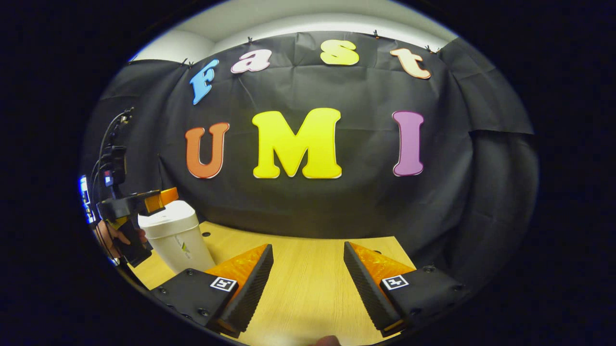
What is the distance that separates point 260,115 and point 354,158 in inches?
17.27

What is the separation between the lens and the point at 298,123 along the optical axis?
0.576 meters

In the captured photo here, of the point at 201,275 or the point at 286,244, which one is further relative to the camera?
the point at 286,244

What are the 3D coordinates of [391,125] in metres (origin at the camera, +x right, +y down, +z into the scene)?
(0.325, -0.230, 0.512)

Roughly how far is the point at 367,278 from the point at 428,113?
77.7 cm

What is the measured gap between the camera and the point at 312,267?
1.572 feet

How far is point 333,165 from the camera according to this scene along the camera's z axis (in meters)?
0.566

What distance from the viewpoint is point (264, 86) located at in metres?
0.586

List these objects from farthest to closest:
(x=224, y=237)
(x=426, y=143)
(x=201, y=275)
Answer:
(x=224, y=237), (x=426, y=143), (x=201, y=275)

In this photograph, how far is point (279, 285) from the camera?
14.90 inches

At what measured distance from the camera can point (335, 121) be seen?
547 millimetres

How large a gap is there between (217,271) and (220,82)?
3.023ft

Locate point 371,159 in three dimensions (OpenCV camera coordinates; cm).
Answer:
(23.8, -7.6, 53.9)

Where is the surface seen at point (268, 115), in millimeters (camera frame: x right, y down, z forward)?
(-165, -294, 581)

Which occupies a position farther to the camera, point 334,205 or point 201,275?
point 334,205

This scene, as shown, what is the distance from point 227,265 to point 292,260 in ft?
1.692

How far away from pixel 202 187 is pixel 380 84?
3.387 feet

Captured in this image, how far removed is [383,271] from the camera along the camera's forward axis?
8.3 centimetres

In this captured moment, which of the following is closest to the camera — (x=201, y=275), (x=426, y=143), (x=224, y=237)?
(x=201, y=275)

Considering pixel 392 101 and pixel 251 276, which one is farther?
pixel 392 101

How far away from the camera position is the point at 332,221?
2.069ft

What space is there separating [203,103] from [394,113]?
93.8cm

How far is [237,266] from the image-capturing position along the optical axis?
0.308ft
